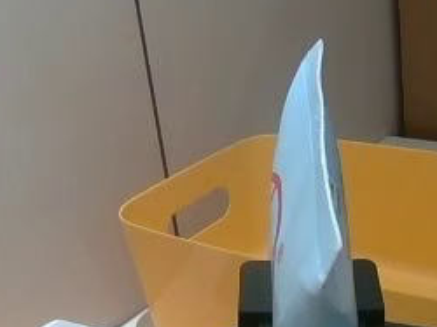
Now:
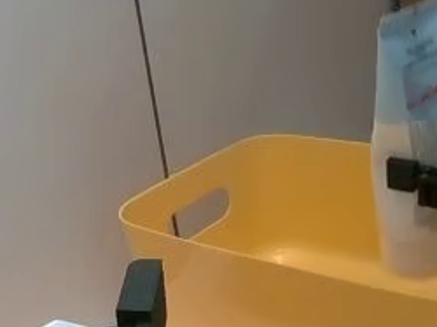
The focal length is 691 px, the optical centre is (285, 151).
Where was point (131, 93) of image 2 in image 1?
[131, 93]
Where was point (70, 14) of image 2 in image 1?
[70, 15]
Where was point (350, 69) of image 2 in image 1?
[350, 69]
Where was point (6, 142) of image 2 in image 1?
[5, 142]
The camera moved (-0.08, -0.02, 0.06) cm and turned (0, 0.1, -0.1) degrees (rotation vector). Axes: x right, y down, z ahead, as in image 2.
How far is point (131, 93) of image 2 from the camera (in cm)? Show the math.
Match in image 1: (131, 93)
Lens distortion: small
With the camera's turn undone = (131, 93) rotated by (0, -0.1, 0.1) degrees = (130, 93)
Shift in x = 130 - 131 = -1 px, too small to triangulate
Depth by eye ~ 56.3 cm
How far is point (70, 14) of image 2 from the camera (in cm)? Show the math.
Match in image 1: (70, 15)
Lens distortion: small
With the camera's turn undone = (70, 15) rotated by (0, -0.1, 0.1) degrees = (69, 15)
Shift in x = 69 - 70 = -1 px, too small to triangulate
Depth by eye ~ 50.2 cm
